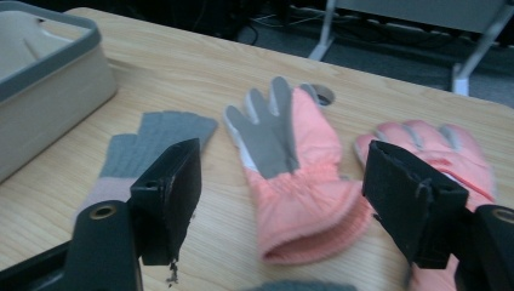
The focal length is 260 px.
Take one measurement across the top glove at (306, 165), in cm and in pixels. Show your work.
Actual size ≈ 8.6 cm
Opposite edges: (248, 181), (340, 157)
Apparent size = sqrt((340 - 248)^2 + (181 - 157)^2) = 95 px
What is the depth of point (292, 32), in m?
1.71
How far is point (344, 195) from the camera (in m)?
0.20
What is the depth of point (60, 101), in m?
0.29
